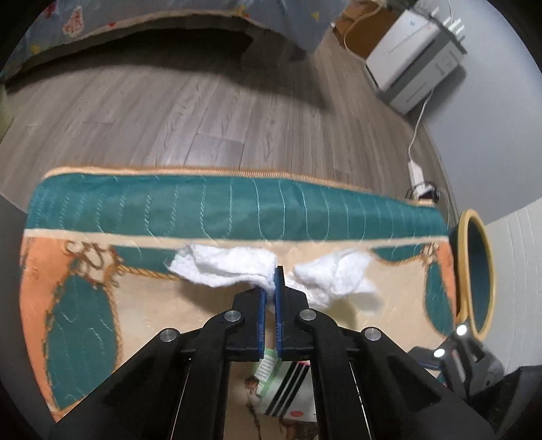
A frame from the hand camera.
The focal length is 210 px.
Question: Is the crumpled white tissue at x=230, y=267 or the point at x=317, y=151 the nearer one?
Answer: The crumpled white tissue at x=230, y=267.

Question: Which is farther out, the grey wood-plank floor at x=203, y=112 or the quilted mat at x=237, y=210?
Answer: The grey wood-plank floor.

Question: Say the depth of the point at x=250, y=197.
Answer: 0.141 m.

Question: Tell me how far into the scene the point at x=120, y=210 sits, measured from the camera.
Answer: 0.110 m.

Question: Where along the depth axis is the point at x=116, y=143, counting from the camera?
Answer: 0.349 m.

